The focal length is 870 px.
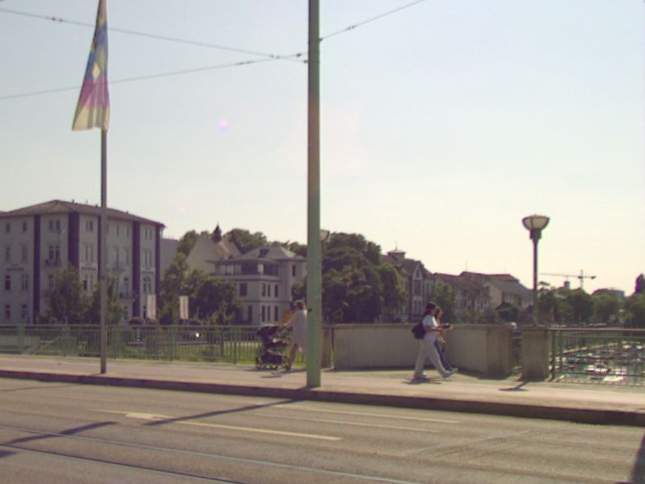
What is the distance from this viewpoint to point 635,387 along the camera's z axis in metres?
18.6

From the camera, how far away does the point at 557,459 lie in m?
9.99

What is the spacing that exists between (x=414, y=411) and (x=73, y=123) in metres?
10.4

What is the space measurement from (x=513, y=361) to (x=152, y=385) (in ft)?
26.3

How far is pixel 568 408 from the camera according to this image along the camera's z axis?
48.8 ft

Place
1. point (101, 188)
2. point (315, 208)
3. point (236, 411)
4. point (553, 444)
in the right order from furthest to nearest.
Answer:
point (101, 188), point (315, 208), point (236, 411), point (553, 444)

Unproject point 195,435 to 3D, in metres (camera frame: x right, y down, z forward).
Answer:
(-1.46, 2.19, 10.03)

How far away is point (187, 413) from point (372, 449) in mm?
4449

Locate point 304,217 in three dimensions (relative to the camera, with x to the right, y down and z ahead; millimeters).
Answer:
(-418, -486, 17844)

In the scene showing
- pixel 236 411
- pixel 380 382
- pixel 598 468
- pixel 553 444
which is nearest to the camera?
pixel 598 468

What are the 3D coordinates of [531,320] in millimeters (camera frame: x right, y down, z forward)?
(4354, 1682, 20282)

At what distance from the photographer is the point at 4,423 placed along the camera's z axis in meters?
10.8

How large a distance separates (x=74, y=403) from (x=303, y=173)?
21.0 ft

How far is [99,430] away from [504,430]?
19.2 ft

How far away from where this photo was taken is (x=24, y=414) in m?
13.2

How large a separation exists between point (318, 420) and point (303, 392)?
3.82 meters

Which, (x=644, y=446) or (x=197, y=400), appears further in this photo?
(x=197, y=400)

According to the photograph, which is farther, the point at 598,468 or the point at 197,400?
the point at 197,400

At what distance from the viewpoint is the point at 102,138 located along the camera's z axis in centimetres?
2113

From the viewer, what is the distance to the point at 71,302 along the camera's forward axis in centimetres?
7186

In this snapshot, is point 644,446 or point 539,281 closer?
point 644,446

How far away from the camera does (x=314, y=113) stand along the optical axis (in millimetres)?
18107

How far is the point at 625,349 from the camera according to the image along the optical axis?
19547 mm
